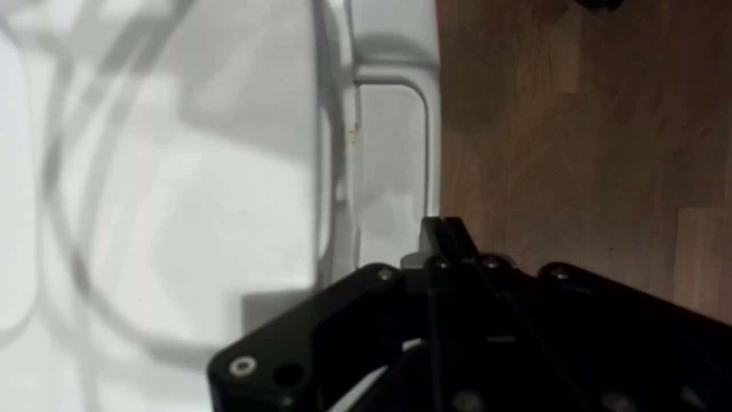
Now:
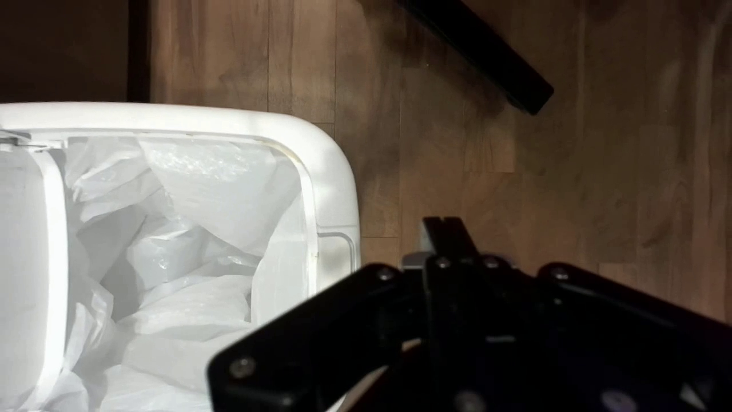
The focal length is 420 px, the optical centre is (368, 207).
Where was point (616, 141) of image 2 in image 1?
[708, 53]
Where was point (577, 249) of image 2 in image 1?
[651, 190]
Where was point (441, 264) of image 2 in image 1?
on the gripper
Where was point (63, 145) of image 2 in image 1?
out of view
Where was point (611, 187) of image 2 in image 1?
[697, 112]
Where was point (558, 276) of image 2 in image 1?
on the gripper
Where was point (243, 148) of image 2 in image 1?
out of view
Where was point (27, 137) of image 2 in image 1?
out of view
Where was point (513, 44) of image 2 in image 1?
out of view
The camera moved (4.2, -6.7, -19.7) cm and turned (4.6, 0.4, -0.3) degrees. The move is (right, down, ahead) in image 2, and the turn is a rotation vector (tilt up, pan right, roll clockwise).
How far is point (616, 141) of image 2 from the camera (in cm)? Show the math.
In image 1: (708, 53)
Lens distortion: small
With the camera's turn undone = (708, 53) rotated by (-4.6, -0.4, 0.3) degrees = (695, 93)
Shift in x = 695 - 616 = 79 px
Pixels from centre = 695 - 368 = 327 px
Depth = (focal length * move right - pixels from centre * move ahead) / shift = (420 * 4.2 - 327 * (-19.7)) / 79 = (1764 - (-6441.9)) / 79 = 8205.9 / 79 = 103.9 cm
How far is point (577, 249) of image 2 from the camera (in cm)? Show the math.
In image 1: (651, 190)
Lens distortion: small
With the camera's turn undone = (651, 190) rotated by (-4.6, -0.4, 0.3) degrees = (647, 225)
Shift in x = 647 - 577 = 70 px
Pixels from centre = 647 - 368 = 279 px
Depth = (focal length * move right - pixels from centre * move ahead) / shift = (420 * 4.2 - 279 * (-19.7)) / 70 = (1764 - (-5496.3)) / 70 = 7260.3 / 70 = 103.7 cm
